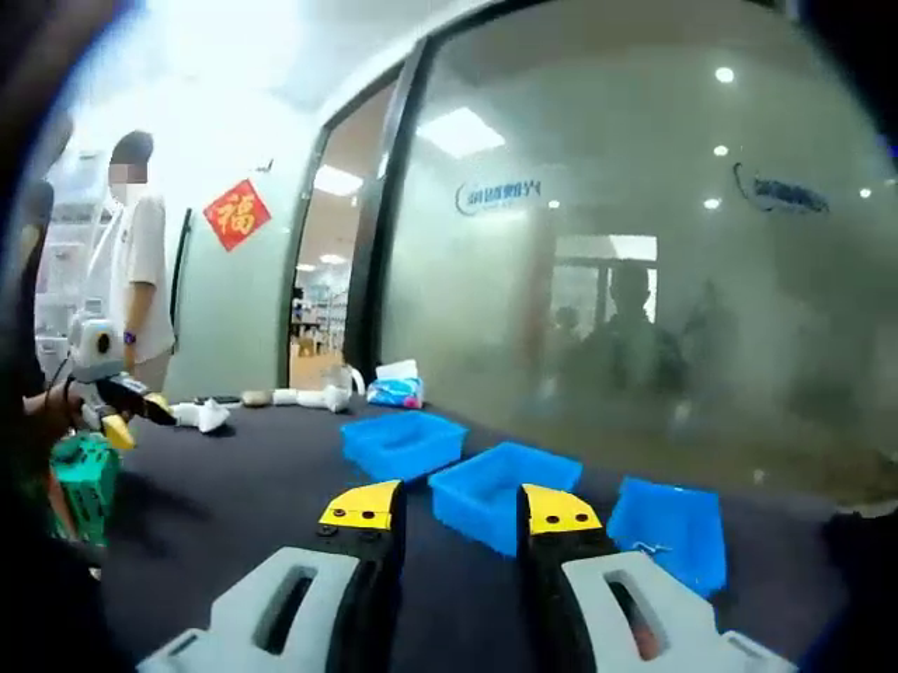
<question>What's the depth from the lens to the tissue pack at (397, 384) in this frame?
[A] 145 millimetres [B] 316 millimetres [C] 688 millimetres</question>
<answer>C</answer>
